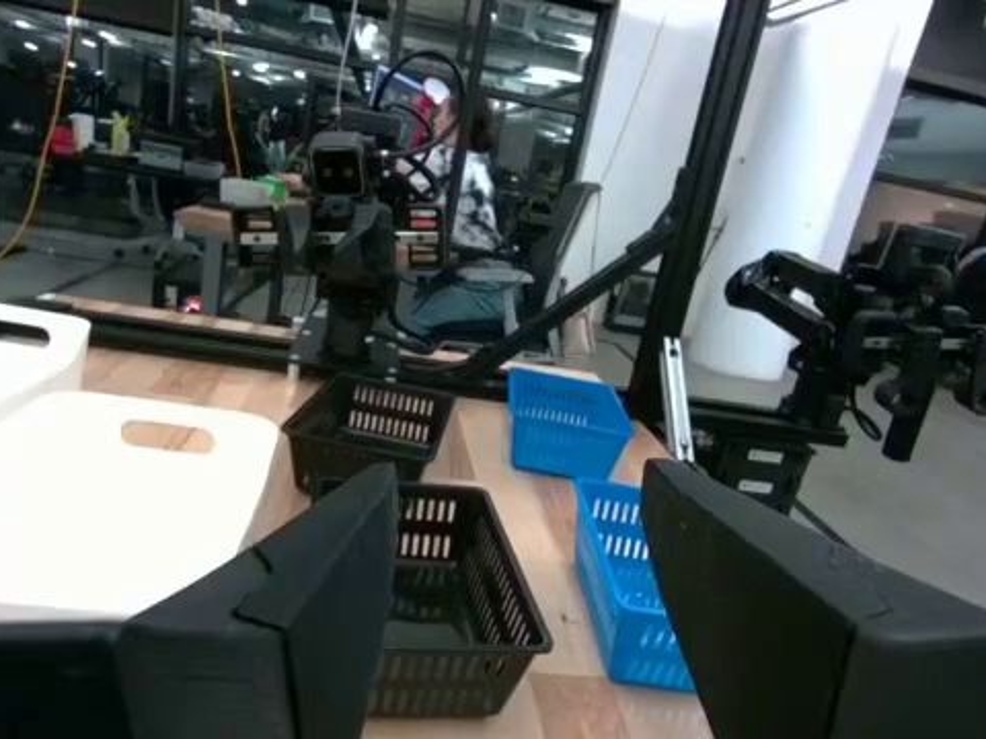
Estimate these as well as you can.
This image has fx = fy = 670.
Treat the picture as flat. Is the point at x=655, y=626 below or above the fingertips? below
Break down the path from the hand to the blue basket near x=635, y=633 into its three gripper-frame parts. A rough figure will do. right 83 millimetres, down 189 millimetres and forward 184 millimetres
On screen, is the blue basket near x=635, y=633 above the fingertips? no
